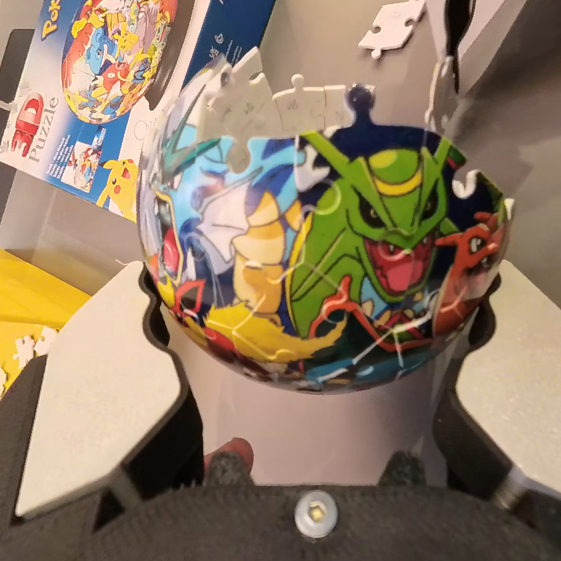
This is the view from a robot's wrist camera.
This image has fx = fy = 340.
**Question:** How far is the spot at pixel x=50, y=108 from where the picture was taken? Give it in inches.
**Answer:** About 11.3 in.

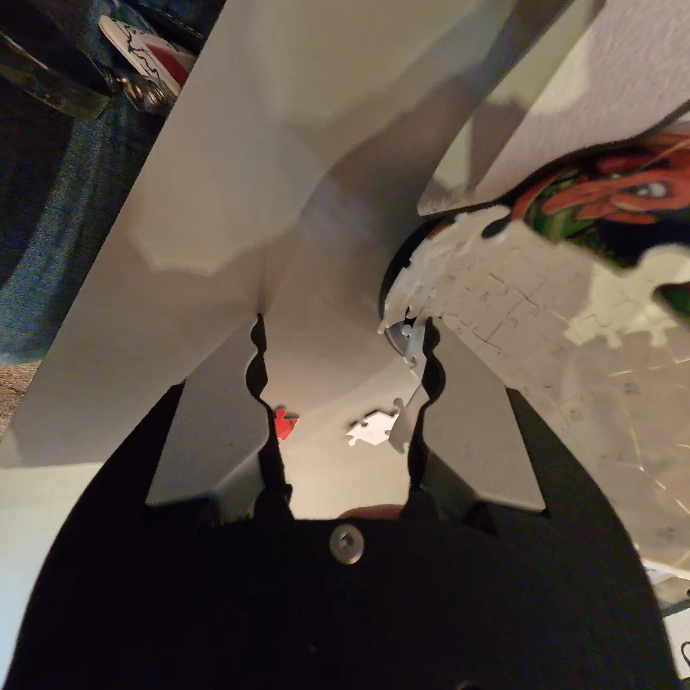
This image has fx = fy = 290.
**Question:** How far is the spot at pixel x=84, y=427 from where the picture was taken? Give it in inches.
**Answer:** About 6.9 in.

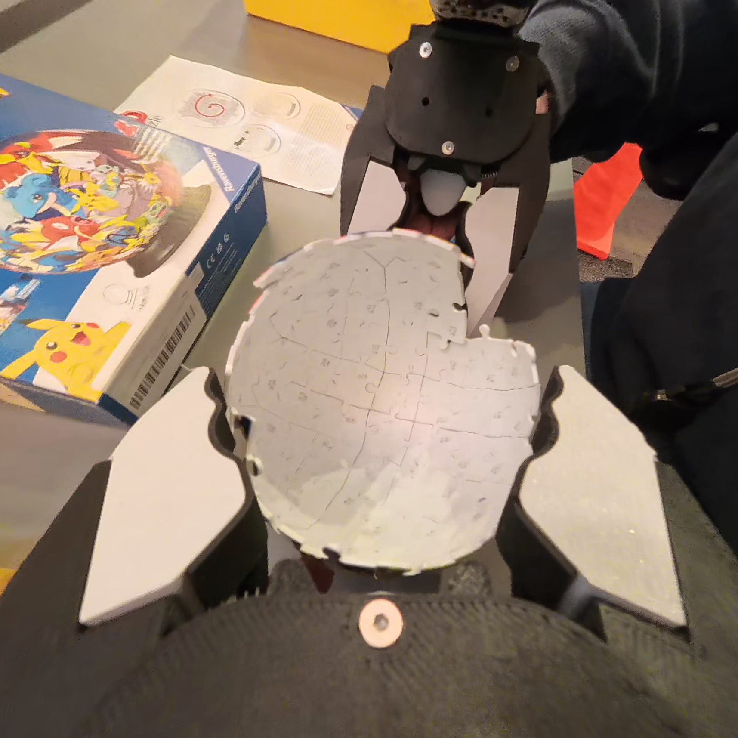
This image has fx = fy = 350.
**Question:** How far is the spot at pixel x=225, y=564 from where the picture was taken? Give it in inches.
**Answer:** About 2.6 in.

